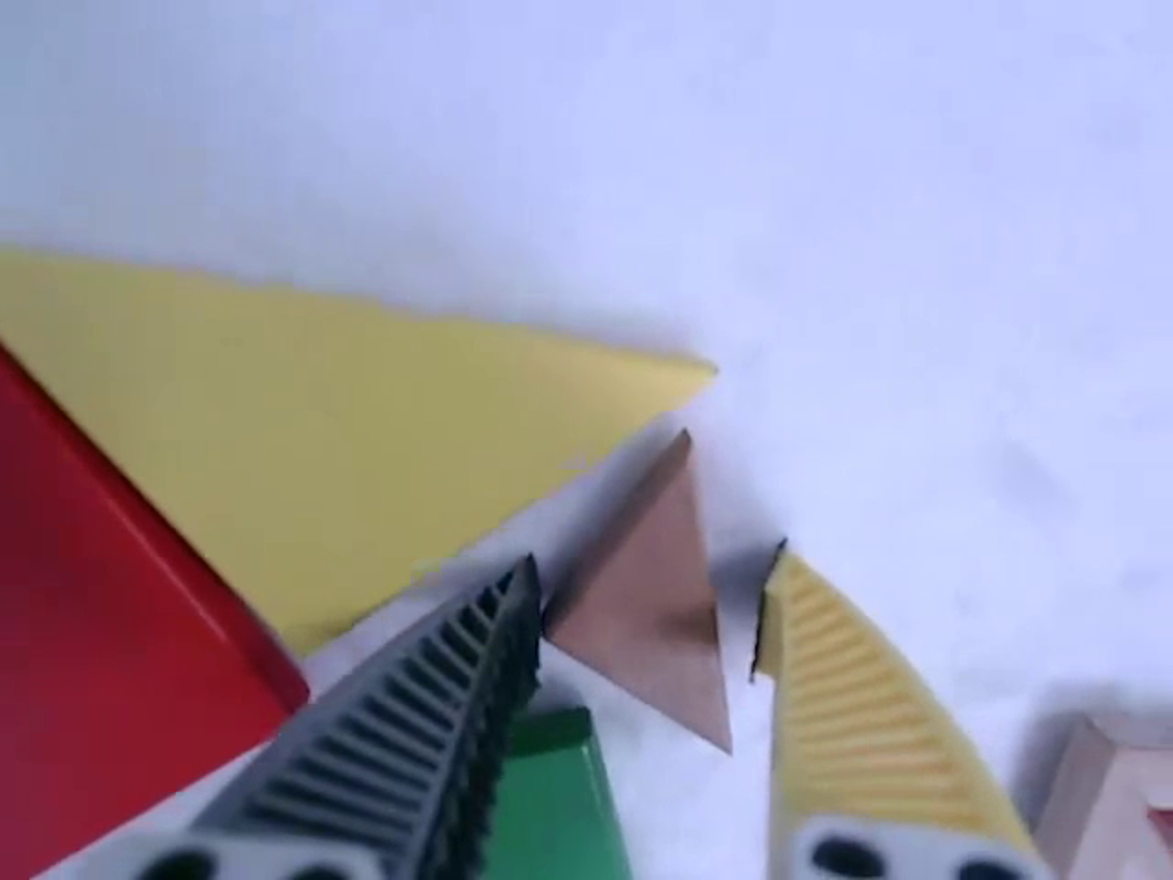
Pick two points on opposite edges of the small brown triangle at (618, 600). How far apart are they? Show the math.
Real size ≈ 2.3 cm
Endpoints: (547, 609), (713, 590)
Size in the image = √((713 - 547)² + (609 - 590)²) = 167 px
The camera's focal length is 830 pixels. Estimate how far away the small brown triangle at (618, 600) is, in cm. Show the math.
Depth = focal length · real size / size in the image = 830 · 2.3 / 167 = 11.4 cm
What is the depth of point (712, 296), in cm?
10.9
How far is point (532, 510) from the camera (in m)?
0.116
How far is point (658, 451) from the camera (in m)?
0.114
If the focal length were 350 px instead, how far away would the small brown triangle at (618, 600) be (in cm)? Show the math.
Depth = focal length · real size / size in the image = 350 · 2.3 / 167 = 4.8 cm
